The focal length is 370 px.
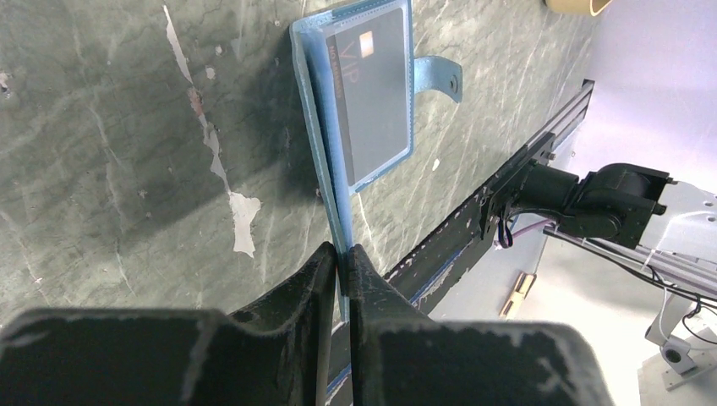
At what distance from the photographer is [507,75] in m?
0.343

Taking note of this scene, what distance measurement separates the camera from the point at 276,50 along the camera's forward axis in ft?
0.506

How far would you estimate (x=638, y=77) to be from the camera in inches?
22.65

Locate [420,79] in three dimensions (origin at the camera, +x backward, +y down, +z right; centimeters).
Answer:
(-22.7, -7.8, 3.9)

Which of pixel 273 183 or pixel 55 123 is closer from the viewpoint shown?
pixel 55 123

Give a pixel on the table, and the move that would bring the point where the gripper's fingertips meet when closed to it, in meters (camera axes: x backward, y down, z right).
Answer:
(127, 127), offset (0.026, -0.044, -0.073)

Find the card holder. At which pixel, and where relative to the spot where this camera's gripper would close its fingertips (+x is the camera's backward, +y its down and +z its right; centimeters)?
[365, 101], offset (-4.4, -7.2, 1.0)

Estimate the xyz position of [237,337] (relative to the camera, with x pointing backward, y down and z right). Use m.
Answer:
(-0.039, 0.014, -0.013)

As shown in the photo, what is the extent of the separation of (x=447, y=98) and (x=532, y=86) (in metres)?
0.186

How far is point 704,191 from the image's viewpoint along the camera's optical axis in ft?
1.178

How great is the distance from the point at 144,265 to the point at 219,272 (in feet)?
0.121

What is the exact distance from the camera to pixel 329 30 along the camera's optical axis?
0.548ft

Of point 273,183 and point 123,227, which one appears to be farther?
point 273,183

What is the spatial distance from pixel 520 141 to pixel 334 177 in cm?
39.0

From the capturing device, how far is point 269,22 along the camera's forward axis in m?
0.148

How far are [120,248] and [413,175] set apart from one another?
0.651 ft

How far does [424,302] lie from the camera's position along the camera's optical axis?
384mm

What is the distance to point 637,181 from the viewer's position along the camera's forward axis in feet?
1.259

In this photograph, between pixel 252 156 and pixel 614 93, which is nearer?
pixel 252 156
